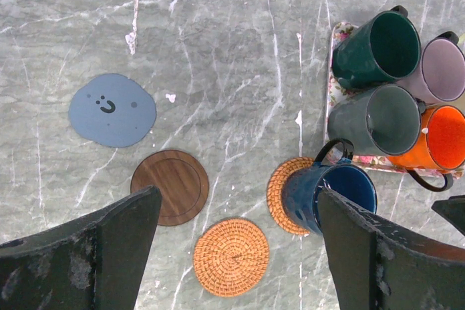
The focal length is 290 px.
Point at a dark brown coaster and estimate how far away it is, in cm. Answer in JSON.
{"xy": [170, 170], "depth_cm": 34.2}
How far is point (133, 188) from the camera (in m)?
0.328
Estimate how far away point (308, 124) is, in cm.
41.7
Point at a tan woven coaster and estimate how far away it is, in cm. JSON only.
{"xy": [231, 255], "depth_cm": 36.4}
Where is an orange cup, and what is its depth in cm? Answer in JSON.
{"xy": [439, 152], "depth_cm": 41.0}
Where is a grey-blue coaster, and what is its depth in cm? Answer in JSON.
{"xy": [113, 112], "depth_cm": 32.7}
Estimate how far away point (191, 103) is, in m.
0.360
